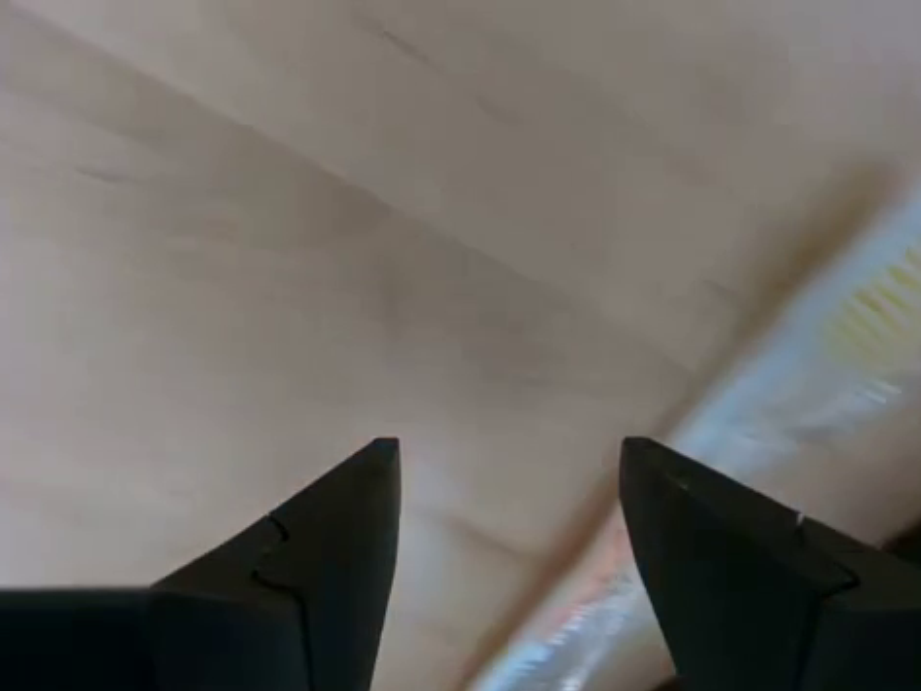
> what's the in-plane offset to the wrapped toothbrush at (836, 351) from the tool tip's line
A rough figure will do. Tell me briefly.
6 cm right and 1 cm up.
